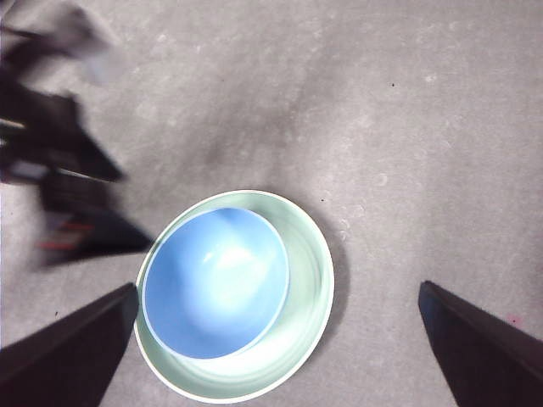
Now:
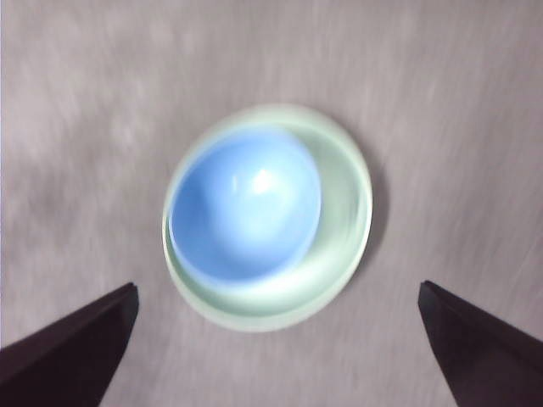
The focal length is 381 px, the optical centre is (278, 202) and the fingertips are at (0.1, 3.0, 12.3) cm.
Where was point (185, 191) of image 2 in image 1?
[159, 264]
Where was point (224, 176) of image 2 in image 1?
[197, 251]
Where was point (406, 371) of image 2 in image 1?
out of view
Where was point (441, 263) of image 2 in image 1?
[398, 336]
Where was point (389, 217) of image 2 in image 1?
[350, 291]
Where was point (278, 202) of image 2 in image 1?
[248, 275]
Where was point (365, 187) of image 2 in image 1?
[327, 262]
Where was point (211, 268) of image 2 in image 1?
[181, 341]
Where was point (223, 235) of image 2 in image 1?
[193, 310]
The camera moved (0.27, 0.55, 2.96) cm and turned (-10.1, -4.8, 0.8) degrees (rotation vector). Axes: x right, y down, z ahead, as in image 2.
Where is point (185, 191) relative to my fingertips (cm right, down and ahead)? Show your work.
In image 1: (159, 264)
Lens distortion: small
With the camera's turn undone = (159, 264) rotated by (10.1, 4.8, -0.8) degrees = (195, 197)
Disparity in x = 195 - 185 = 10 px
Pixels from centre = 195 - 278 = -83 px
Depth = (focal length × move right - pixels from centre × move ahead) / disparity = (381 × 0.27 - (-83) × 2.96) / 10 = (102.87 - (-245.68)) / 10 = 348.55 / 10 = 34.9 cm
Right of the camera = (x - centre x) × depth / focal length = (185 - 278) × 34.9 / 381 = -8.5 cm
Down from the camera = (y - centre y) × depth / focal length = (191 - 202) × 34.9 / 381 = -1.0 cm
Offset = (right, down, depth) - fingertips = (-8.5, -1.0, 34.9) - (0.1, 3.0, 12.3) = (-8.6, -4.0, 22.6) cm
Between the fingers? no
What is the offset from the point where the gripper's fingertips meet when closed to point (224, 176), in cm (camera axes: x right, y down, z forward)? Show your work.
In image 1: (197, 251)
Lens distortion: small
With the camera's turn undone = (197, 251) rotated by (10.1, 4.8, -0.8) degrees = (231, 184)
Disparity in y = 184 - 176 = 8 px, too small to triangulate
Estimated depth ≈ 36.9 cm
Right of the camera = (x - centre x) × depth / focal length = (224 - 278) × 36.9 / 381 = -5.2 cm
Down from the camera = (y - centre y) × depth / focal length = (176 - 202) × 36.9 / 381 = -2.5 cm
Offset = (right, down, depth) - fingertips = (-5.2, -2.5, 36.9) - (0.1, 3.0, 12.3) = (-5.3, -5.5, 24.6) cm
Between the fingers? no
